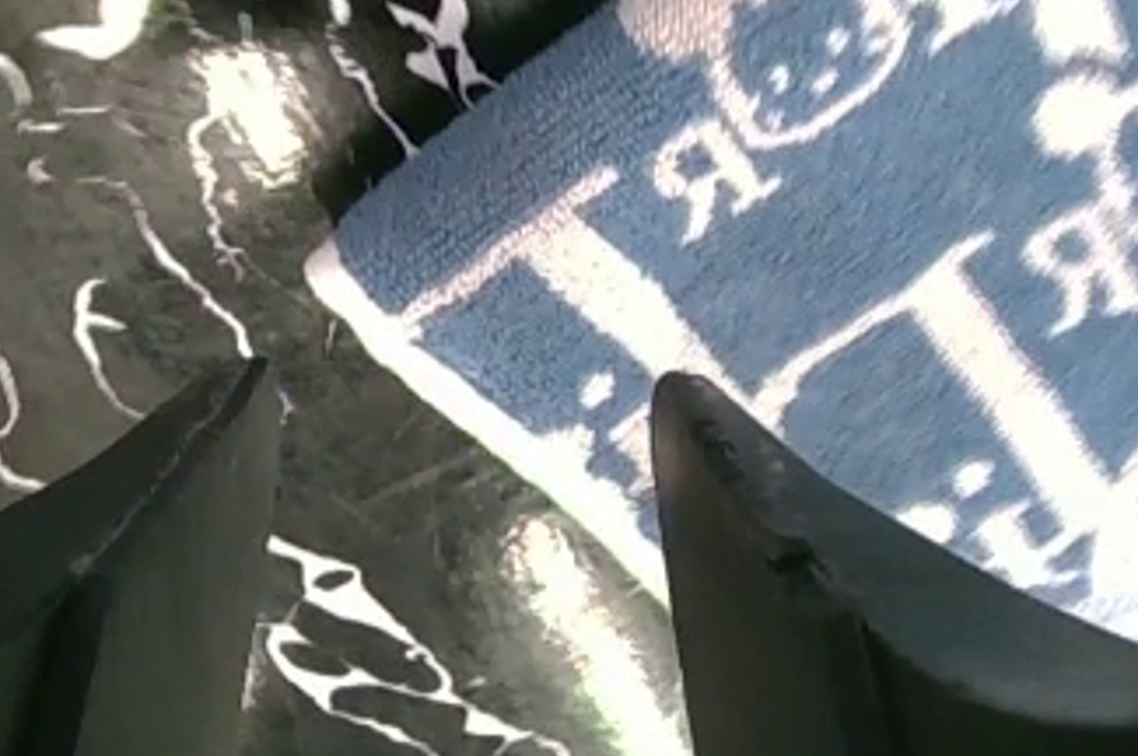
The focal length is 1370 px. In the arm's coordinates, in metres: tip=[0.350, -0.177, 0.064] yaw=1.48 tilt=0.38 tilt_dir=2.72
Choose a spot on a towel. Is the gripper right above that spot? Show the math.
Towel: pixel (1101, 152)
Going straight down, the gripper lands at: (431, 224)
Offset right in the image ≈ 0.097 m
Offset up in the image ≈ 0.005 m
Image right, in the arm's axes = (cos(yaw), sin(yaw)) = (cos(1.48), sin(1.48)) = (0.091, 0.996)
Image up, in the arm's axes = (-sin(yaw), cos(yaw)) = (-0.996, 0.091)
Move = offset right × image right + offset up × image up = 0.097 × (0.091, 0.996) + 0.005 × (-0.996, 0.091) = (0.004, 0.097) m
Target = tip + move = (0.350, -0.177) + (0.004, 0.097) = (0.354, -0.080) m
Distance to move = √(0.004² + 0.097²) = 0.097 m
Lined up (within 0.02 m)? 0.097 ≥ 0.02, so no
